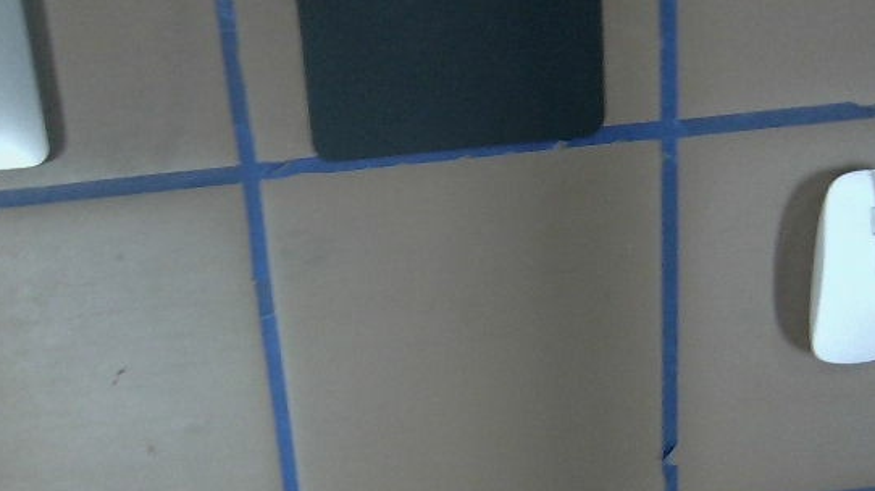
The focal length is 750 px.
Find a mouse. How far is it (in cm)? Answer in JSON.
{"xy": [867, 233], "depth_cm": 41.9}
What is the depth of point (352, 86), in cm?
41.6
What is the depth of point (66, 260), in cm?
44.0
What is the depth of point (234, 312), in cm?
44.8
